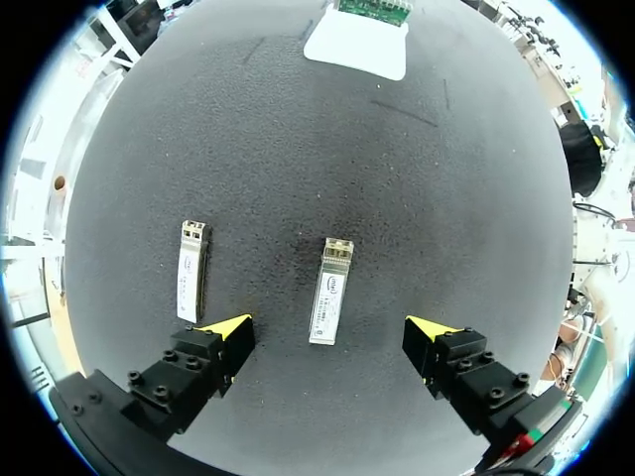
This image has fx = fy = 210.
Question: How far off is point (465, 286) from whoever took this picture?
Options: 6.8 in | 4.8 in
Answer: 4.8 in

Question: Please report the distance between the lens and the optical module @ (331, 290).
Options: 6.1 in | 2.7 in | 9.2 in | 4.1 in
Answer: 4.1 in

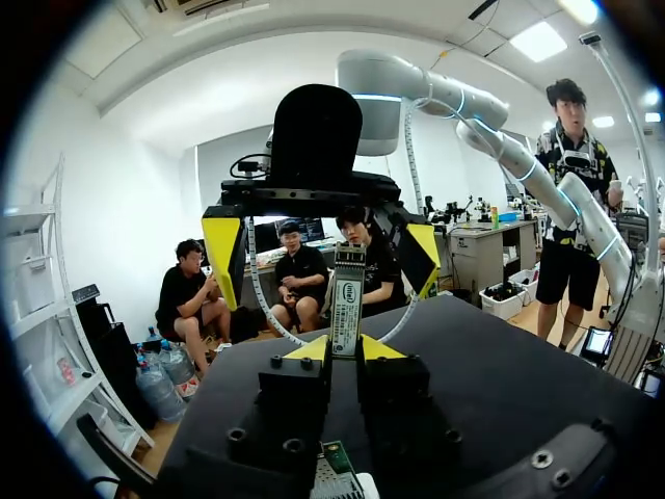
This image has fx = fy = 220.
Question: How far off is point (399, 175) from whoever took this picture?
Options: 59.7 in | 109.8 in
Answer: 109.8 in

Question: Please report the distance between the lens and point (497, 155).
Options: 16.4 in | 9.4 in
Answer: 16.4 in

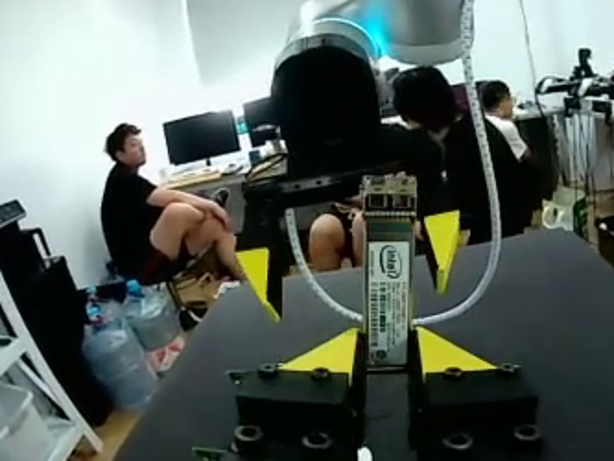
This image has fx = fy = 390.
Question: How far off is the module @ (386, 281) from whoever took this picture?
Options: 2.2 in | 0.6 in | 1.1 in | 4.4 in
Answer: 4.4 in

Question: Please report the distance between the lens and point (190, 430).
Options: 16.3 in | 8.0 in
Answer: 16.3 in

